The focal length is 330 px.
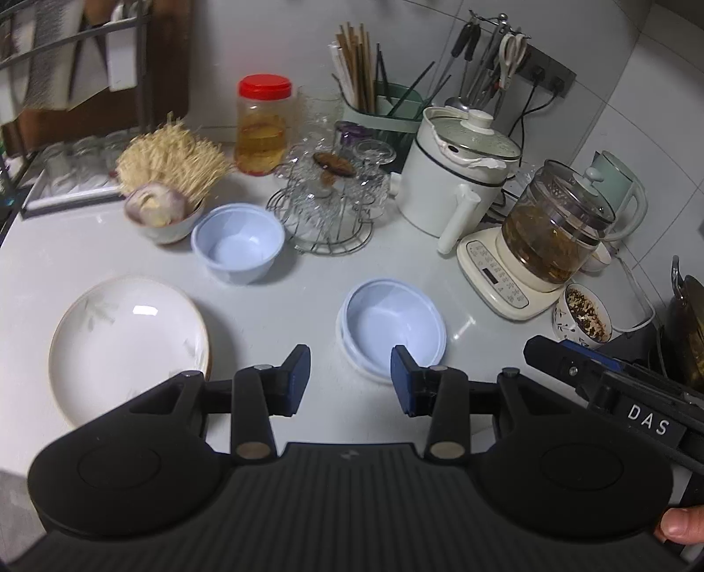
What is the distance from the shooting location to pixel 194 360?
0.29m

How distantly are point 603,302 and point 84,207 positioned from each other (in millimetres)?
1054

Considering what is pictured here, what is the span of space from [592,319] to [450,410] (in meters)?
0.57

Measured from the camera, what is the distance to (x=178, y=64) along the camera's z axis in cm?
39.2

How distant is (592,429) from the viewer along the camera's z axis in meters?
0.06

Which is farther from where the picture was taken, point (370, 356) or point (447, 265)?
point (447, 265)

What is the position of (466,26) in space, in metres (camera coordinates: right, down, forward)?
(0.212, -0.462, 0.450)

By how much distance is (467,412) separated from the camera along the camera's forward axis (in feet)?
0.25

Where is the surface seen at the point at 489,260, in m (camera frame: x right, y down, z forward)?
(0.223, -0.026, 0.502)

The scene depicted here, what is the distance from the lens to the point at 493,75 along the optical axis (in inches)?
19.42

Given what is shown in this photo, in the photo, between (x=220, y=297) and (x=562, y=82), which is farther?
(x=562, y=82)

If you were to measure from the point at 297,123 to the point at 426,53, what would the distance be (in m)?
0.31

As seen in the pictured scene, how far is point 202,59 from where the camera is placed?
43.8 centimetres

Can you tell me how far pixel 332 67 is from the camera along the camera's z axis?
523 millimetres

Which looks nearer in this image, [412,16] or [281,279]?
[281,279]

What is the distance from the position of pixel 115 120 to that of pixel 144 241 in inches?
9.05

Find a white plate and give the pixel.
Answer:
(128, 343)

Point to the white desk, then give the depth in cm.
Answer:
(307, 286), 42.8 cm

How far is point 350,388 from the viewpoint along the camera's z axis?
35.2cm
